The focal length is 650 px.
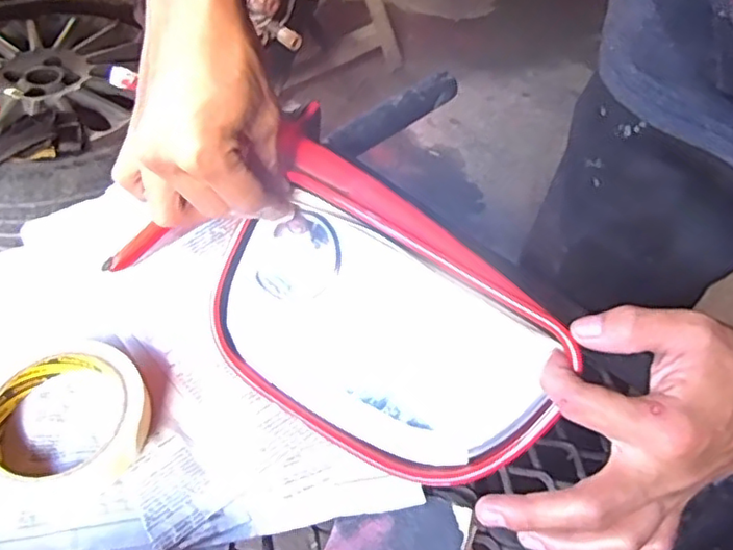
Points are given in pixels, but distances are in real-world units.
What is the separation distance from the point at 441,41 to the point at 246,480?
1622 millimetres

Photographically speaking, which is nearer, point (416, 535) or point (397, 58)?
point (416, 535)

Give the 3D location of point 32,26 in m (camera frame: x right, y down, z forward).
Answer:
(-0.668, -0.497, 1.257)

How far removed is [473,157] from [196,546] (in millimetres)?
1220

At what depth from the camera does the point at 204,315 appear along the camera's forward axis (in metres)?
0.432

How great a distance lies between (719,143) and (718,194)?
4.4 centimetres

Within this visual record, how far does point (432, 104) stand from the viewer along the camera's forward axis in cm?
65.3

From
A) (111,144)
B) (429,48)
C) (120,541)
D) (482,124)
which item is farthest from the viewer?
(429,48)

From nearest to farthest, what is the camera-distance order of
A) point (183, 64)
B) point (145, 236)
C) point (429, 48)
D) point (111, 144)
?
point (183, 64) → point (145, 236) → point (111, 144) → point (429, 48)

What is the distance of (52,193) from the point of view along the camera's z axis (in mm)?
974

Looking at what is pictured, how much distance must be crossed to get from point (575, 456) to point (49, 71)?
3.814 feet

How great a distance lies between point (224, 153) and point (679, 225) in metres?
0.330

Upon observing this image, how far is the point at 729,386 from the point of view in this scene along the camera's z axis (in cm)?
27.8

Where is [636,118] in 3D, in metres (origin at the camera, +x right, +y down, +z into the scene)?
(0.178, -0.104, 0.439)

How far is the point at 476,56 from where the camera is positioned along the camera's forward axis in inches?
68.36

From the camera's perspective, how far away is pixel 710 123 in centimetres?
41.8

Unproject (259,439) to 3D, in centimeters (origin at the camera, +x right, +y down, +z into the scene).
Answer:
(-6.3, 9.7, 38.0)

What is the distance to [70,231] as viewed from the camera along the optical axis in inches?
18.91

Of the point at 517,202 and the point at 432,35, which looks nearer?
the point at 517,202

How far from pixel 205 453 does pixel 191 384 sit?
49 millimetres

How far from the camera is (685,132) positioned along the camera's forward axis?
425 millimetres

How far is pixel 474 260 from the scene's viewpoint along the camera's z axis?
346 mm
